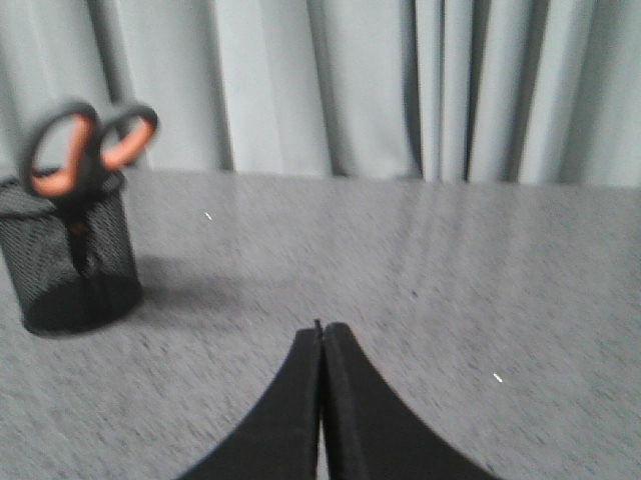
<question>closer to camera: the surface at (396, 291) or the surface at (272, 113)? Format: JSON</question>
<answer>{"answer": "surface at (396, 291)"}</answer>
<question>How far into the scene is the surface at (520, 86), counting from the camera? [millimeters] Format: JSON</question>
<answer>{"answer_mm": 566}</answer>
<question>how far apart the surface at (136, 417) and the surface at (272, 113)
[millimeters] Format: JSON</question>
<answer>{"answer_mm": 411}</answer>
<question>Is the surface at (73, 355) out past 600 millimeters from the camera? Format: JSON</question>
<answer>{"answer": false}</answer>
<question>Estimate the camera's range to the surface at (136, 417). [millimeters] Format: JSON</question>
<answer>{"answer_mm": 273}</answer>
